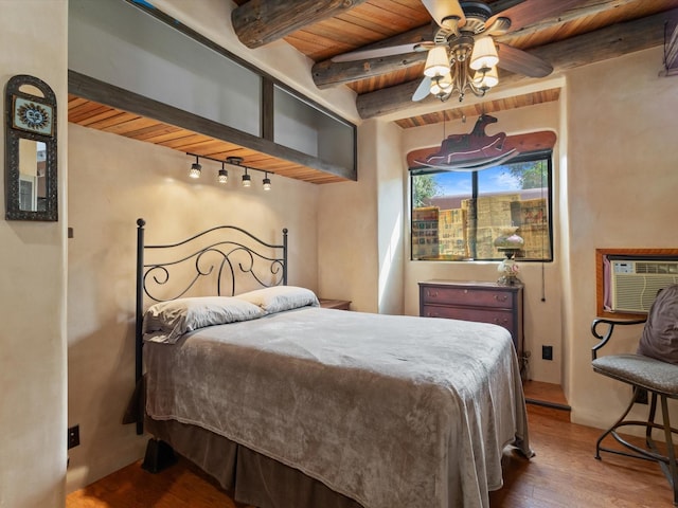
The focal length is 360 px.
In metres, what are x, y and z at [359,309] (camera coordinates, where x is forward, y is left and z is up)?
(3.77, -0.22, -0.59)

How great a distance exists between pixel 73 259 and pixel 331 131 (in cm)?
266

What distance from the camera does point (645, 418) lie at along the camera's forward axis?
2.51 meters

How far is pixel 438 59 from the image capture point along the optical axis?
1.79 metres

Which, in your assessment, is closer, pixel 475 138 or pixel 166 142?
pixel 166 142

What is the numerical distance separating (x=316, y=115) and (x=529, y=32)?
210 cm

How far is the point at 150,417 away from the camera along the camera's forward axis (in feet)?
7.03

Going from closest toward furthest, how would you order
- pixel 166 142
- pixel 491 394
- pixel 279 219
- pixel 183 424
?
pixel 491 394 → pixel 183 424 → pixel 166 142 → pixel 279 219

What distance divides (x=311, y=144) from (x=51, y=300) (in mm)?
2889

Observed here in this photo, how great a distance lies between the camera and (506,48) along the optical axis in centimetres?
190

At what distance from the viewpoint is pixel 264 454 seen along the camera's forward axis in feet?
5.44

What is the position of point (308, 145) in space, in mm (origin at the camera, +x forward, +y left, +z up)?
(3729, 317, 1139)

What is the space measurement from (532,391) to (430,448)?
8.44ft

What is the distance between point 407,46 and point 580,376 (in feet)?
8.75

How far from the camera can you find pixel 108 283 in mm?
2174

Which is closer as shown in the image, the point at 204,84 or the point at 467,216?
the point at 204,84

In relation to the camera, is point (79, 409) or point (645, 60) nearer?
point (79, 409)

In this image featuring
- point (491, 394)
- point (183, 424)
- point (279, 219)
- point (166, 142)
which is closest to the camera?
point (491, 394)

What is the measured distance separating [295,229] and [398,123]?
1.72m

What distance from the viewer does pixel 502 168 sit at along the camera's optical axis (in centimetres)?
376

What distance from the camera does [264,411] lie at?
165 centimetres

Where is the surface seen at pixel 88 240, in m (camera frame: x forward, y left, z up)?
(2.08, 1.46, 0.08)

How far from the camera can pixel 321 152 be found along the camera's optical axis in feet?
12.7
